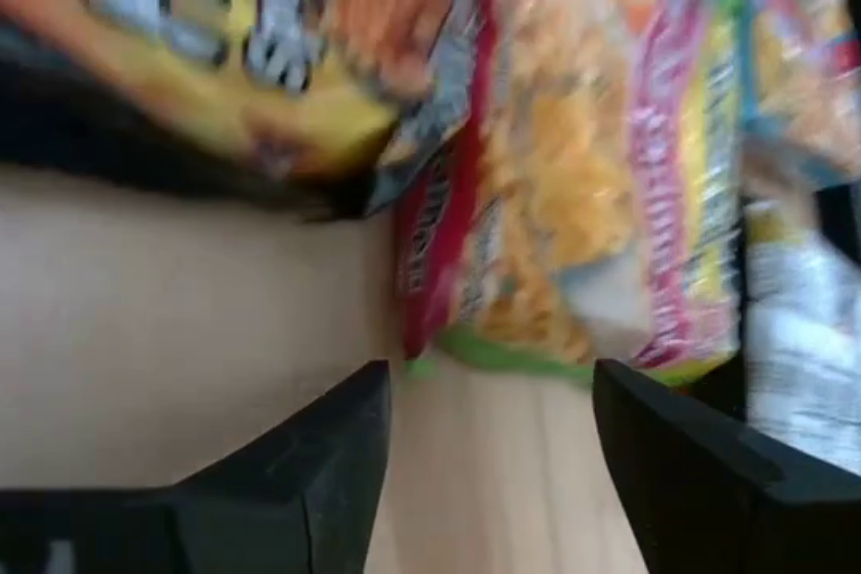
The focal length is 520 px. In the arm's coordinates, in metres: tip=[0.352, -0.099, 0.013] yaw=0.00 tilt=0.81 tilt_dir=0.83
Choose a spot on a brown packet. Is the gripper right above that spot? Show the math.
Brown packet: at (262, 80)
Going straight down, the gripper lands at: (431, 382)
Offset right in the image: about -0.054 m
Offset up in the image: about 0.047 m
Image right, in the arm's axes = (cos(yaw), sin(yaw)) = (cos(0.00), sin(0.00)) = (1.000, 0.000)
Image up, in the arm's axes = (-sin(yaw), cos(yaw)) = (0.000, 1.000)
Move = offset right * image right + offset up * image up = -0.054 * (1.000, 0.000) + 0.047 * (0.000, 1.000) = (-0.054, 0.047) m
New position = tip + move = (0.352, -0.099) + (-0.054, 0.047) = (0.298, -0.052) m
Length of the move = sqrt((-0.054)^2 + 0.047^2) = 0.072 m
Lined up (within 0.02 m)? 0.072 >= 0.02, so no
